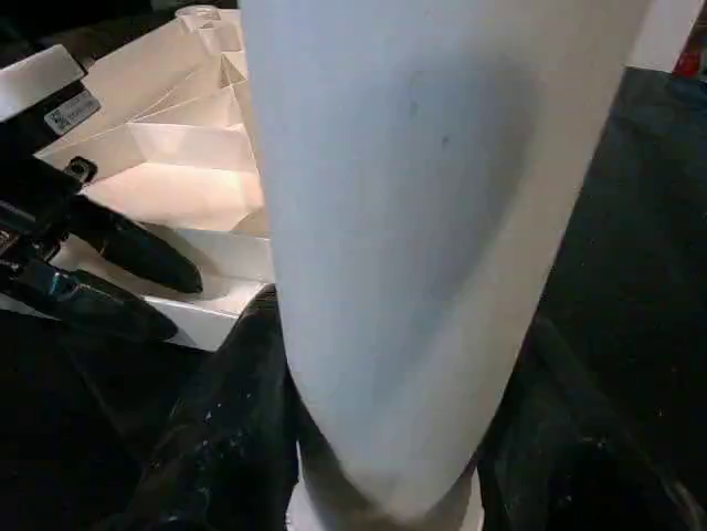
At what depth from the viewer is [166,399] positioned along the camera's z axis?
0.218 m

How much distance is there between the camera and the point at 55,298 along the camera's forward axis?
0.694 ft

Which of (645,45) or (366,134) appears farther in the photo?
(645,45)

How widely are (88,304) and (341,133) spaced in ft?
0.703

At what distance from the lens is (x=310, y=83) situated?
0.045m

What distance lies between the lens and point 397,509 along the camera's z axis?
80mm

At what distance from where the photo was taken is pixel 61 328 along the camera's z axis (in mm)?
252

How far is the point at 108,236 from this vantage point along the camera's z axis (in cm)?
24.8

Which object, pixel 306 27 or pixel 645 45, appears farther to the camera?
pixel 645 45

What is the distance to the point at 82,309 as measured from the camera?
0.214 meters

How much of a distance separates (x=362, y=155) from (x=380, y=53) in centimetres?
1.0

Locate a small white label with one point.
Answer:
(74, 110)

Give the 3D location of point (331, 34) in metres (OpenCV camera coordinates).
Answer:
(-0.002, -0.022, 0.041)

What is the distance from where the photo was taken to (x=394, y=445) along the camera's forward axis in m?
0.071

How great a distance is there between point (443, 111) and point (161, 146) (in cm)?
37.4

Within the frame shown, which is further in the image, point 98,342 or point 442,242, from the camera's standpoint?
point 98,342

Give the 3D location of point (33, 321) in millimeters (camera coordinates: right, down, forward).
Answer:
(-189, 33, 255)
